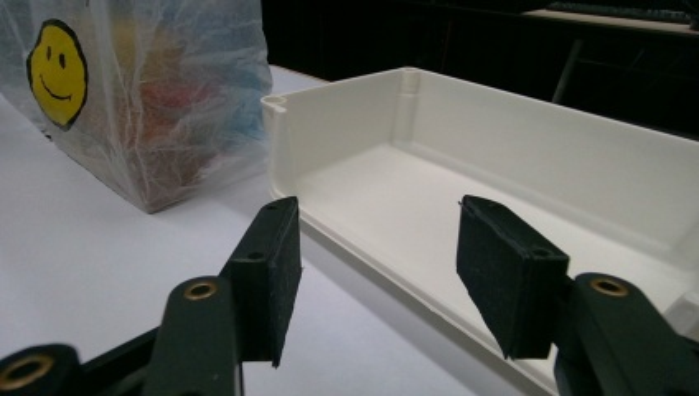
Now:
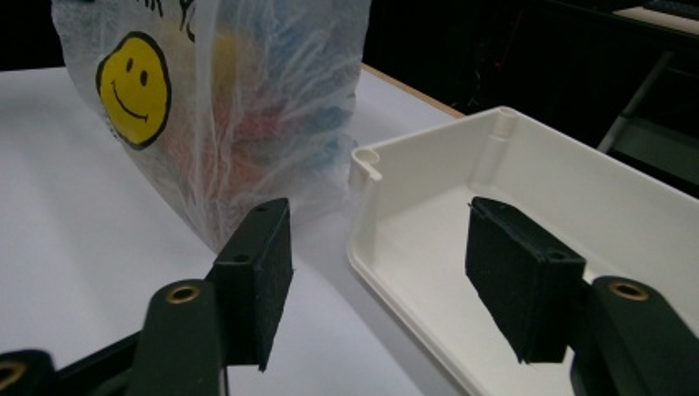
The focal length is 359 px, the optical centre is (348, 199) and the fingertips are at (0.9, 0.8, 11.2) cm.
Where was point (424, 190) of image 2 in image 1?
[346, 145]
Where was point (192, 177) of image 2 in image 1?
[109, 132]
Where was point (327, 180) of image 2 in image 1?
[251, 141]
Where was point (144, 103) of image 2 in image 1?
[66, 83]
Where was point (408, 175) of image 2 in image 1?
[324, 127]
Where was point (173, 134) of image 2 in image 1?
[92, 102]
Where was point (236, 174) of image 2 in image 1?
[149, 116]
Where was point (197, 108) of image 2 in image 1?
[103, 67]
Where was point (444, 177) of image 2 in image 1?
[363, 133]
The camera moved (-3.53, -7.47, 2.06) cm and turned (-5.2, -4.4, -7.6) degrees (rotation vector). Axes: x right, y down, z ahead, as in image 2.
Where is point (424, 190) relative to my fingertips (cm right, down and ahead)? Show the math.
In image 1: (346, 145)
Lens distortion: small
Without the rotation = (346, 145) rotated by (5.2, 4.4, 7.6) degrees = (383, 113)
Disparity in y = 113 − 190 = -77 px
Pixels from centre = 113 − 199 = -86 px
Depth = (focal length × move down − pixels from centre × move ahead) ÷ disparity = (359 × (-7.47) − (-86) × 2.06) ÷ (-77) = (-2681.73 − (-177.16)) ÷ (-77) = -2504.57 ÷ (-77) = 32.5 cm
Right of the camera = (x − centre x) × depth ÷ focal length = (424 − 348) × 32.5 ÷ 359 = 6.9 cm
Down from the camera = (y − centre y) × depth ÷ focal length = (190 − 199) × 32.5 ÷ 359 = -0.8 cm
Offset = (right, down, depth) − fingertips = (6.9, -0.8, 32.5) − (0.9, 0.8, 11.2) = (6.0, -1.6, 21.3) cm
Between the fingers? no
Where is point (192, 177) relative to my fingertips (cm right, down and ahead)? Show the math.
In image 1: (109, 132)
Lens distortion: small
Without the rotation = (109, 132) rotated by (5.2, 4.4, 7.6) degrees = (154, 73)
Disparity in y = 73 − 177 = -104 px
Pixels from centre = 73 − 199 = -126 px
Depth = (focal length × move down − pixels from centre × move ahead) ÷ disparity = (359 × (-7.47) − (-126) × 2.06) ÷ (-104) = (-2681.73 − (-259.56)) ÷ (-104) = -2422.17 ÷ (-104) = 23.3 cm
Right of the camera = (x − centre x) × depth ÷ focal length = (192 − 348) × 23.3 ÷ 359 = -10.1 cm
Down from the camera = (y − centre y) × depth ÷ focal length = (177 − 199) × 23.3 ÷ 359 = -1.4 cm
Offset = (right, down, depth) − fingertips = (-10.1, -1.4, 23.3) − (0.9, 0.8, 11.2) = (-11.0, -2.2, 12.1) cm
Between the fingers? no
